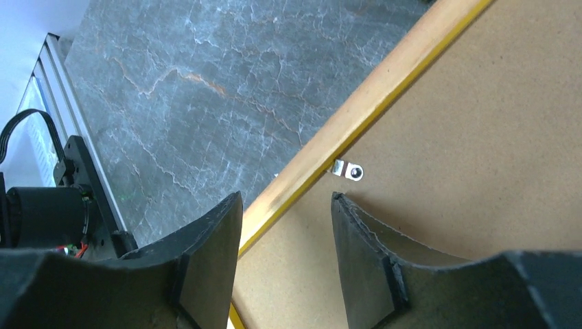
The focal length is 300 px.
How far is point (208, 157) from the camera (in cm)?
22.9
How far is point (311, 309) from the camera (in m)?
0.161
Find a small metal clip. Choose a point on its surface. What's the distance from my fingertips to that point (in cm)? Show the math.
Where the fingertips would meet: pixel (286, 199), depth ≈ 15.0 cm
Small metal clip: pixel (346, 169), depth ≈ 15.4 cm
Forward = object depth − fingertip depth = 15.4 − 15.0 = 0.4 cm
Right of the fingertips ≈ 3.1 cm
Down from the fingertips ≈ -1.5 cm
Total distance = √(forward² + right² + down²) = √(0.4² + 3.1² + (-1.5)²) = 3.5 cm
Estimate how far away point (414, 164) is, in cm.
13.6
